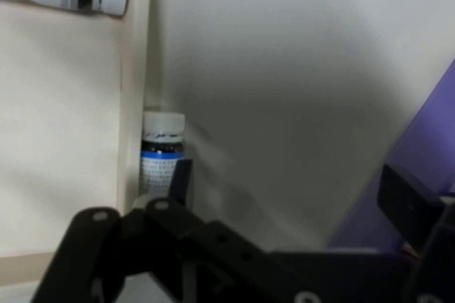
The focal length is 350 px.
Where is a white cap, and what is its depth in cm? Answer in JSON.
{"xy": [163, 123], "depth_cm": 17.1}
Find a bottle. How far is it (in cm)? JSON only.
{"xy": [161, 153], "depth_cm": 16.9}
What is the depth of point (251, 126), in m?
0.209
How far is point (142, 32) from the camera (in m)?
0.159
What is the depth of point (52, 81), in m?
0.163
